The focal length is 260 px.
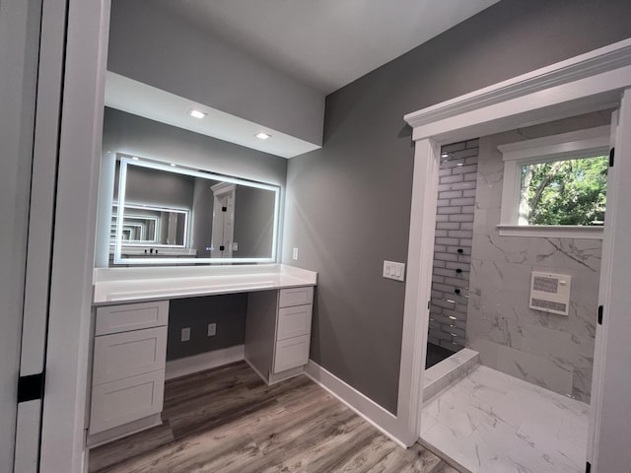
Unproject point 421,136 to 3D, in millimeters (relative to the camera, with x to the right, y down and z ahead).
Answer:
(673, -636, 1674)

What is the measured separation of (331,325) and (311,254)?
0.68 metres

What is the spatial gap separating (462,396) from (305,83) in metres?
3.07

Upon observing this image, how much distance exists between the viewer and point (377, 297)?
1939mm

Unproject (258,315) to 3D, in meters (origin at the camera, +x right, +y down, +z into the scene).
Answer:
(-0.54, 0.75, 2.50)

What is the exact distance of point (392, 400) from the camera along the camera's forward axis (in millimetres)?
1800

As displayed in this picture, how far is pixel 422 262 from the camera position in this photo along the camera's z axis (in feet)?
5.45

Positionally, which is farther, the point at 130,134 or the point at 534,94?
the point at 130,134

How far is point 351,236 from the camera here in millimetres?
2152

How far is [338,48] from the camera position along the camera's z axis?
1.84m

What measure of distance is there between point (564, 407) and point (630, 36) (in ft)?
8.79

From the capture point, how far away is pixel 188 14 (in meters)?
1.61

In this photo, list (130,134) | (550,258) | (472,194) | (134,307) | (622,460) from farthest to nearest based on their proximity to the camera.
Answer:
(472,194) > (550,258) > (130,134) > (134,307) > (622,460)

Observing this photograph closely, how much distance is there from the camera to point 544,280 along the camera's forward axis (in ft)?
8.36

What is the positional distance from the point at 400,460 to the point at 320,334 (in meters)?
1.04

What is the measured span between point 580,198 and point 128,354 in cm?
395

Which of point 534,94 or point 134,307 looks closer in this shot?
point 534,94

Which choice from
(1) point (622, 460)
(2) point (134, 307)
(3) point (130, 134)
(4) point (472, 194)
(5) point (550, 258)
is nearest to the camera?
(1) point (622, 460)

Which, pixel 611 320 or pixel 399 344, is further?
pixel 399 344

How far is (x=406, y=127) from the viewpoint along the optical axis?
1789mm

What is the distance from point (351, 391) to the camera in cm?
208

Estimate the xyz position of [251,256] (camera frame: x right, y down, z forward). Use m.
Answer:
(-0.68, 0.21, 2.80)

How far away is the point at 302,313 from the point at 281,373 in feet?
1.84
